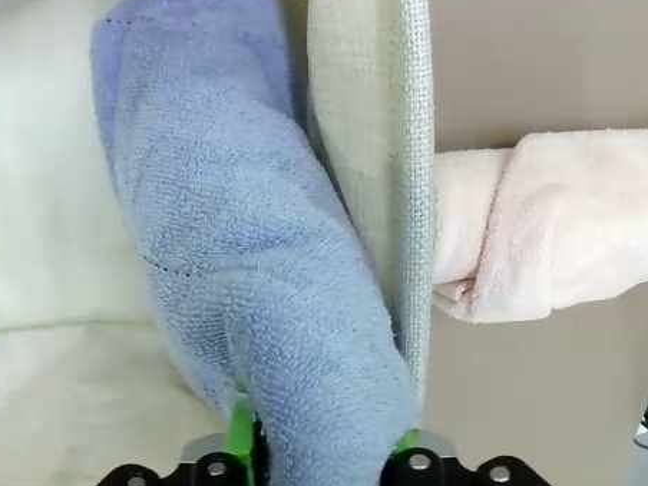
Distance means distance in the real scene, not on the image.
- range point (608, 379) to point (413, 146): 13.1 inches
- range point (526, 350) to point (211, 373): 10.0 inches
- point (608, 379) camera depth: 14.1 inches
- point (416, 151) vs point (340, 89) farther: point (340, 89)
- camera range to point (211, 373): 5.7 inches
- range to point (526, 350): 12.9 inches
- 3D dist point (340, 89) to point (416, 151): 1.4 inches
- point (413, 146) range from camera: 5.0 inches
